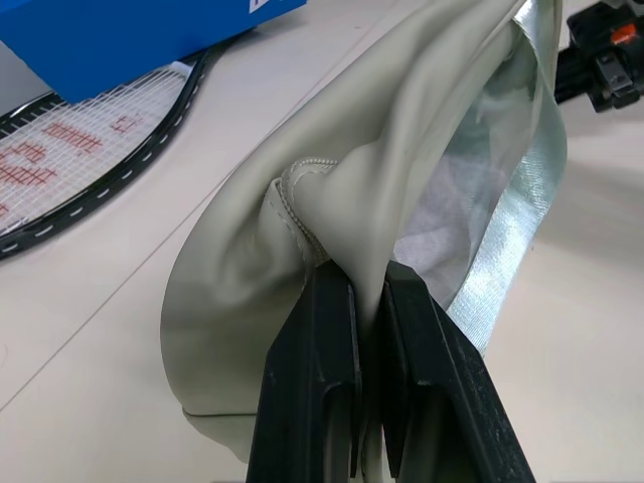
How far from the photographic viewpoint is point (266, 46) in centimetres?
49.6

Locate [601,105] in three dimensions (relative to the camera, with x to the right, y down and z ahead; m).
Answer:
(0.166, -0.083, 0.234)

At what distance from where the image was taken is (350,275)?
0.075 m

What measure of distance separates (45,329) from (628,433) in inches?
13.47

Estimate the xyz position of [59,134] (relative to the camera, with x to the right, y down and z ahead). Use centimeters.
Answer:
(-28.1, -11.7, 42.1)

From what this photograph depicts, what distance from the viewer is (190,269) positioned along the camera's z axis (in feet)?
0.321

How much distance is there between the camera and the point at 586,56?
0.228 m

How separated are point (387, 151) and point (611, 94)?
208 millimetres

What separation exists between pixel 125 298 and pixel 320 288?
252 mm

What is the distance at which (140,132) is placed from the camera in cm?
40.0

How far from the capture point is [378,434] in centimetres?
7.4

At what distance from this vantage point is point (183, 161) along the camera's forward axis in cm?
37.0

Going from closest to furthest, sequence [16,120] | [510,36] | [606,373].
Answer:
1. [510,36]
2. [606,373]
3. [16,120]

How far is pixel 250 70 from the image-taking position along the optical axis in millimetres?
461

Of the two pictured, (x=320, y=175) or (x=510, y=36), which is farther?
(x=510, y=36)

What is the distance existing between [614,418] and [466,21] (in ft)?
0.598

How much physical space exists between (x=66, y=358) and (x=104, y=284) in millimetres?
58

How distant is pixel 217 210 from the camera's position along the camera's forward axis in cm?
9.7

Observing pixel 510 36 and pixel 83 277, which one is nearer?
pixel 510 36

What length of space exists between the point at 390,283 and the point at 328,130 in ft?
0.160

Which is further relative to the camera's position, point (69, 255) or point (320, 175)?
point (69, 255)

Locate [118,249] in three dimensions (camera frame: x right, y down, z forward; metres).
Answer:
(-0.161, 0.004, 0.312)

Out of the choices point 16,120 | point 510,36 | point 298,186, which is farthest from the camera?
point 16,120
